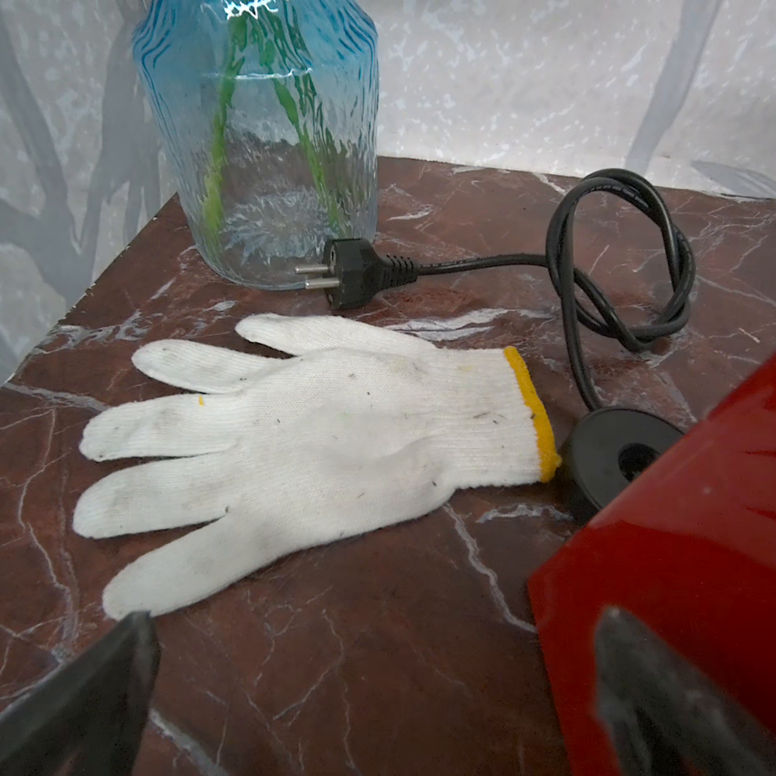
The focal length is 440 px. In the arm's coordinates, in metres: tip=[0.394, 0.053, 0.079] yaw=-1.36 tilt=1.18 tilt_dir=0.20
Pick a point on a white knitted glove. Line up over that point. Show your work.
White knitted glove: pixel (320, 445)
Where the gripper would land: (372, 688)
Offset right in the image ≈ -0.023 m
Offset up in the image ≈ 0.085 m
Image right, in the arm's axes = (cos(yaw), sin(yaw)) = (cos(-1.36), sin(-1.36)) = (0.209, -0.978)
Image up, in the arm's axes = (-sin(yaw), cos(yaw)) = (0.978, 0.209)
Move = offset right × image right + offset up × image up = -0.023 × (0.209, -0.978) + 0.085 × (0.978, 0.209) = (0.078, 0.040) m
New position = tip + move = (0.394, 0.053) + (0.078, 0.040) = (0.472, 0.093) m
Length of the move = √(0.078² + 0.040²) = 0.088 m
Lined up to begin with (within 0.02 m)? 0.088 ≥ 0.02, so no
